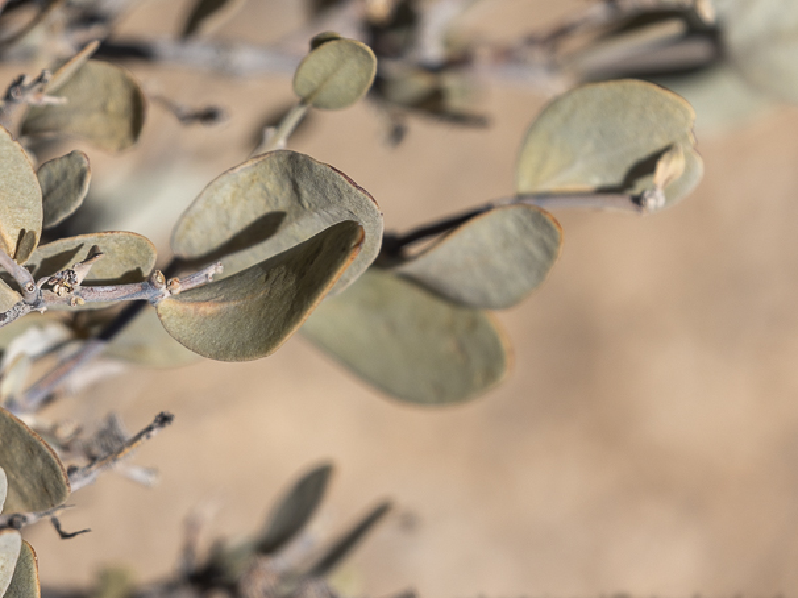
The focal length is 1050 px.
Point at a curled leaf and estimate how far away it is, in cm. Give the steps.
Position in the image: (275, 214)
Opposite edges: (175, 227), (375, 203)
Apparent span = √((375 − 175)² + (227 − 203)²) = 201 px
Actual span ≈ 2.8 cm
Distance = focal length × actual span ÷ apparent span = 1050 × 2.8 ÷ 201 = 14.6 cm
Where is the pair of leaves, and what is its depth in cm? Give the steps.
Position in the image: (267, 253)
Opposite edges: (178, 340), (346, 177)
Apparent span = √((346 − 178)² + (340 − 177)²) = 234 px
Actual span ≈ 3.1 cm
Distance = focal length × actual span ÷ apparent span = 1050 × 3.1 ÷ 234 = 13.9 cm
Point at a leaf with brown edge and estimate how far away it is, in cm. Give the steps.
Position in the image: (262, 299)
Opposite edges: (181, 341), (362, 236)
Apparent span = √((362 − 181)² + (341 − 236)²) = 209 px
Actual span ≈ 2.7 cm
Distance = focal length × actual span ÷ apparent span = 1050 × 2.7 ÷ 209 = 13.6 cm
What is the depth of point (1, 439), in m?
0.138
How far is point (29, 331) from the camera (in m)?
0.167
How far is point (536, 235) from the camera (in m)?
0.151
